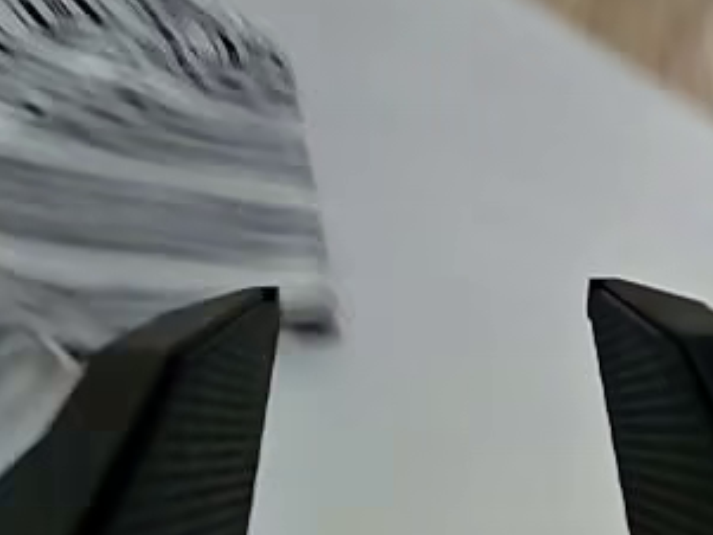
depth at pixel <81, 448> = 69mm
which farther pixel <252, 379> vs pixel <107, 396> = pixel <252, 379>
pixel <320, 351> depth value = 182mm
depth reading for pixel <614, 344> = 91mm
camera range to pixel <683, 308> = 81mm
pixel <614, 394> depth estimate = 92mm
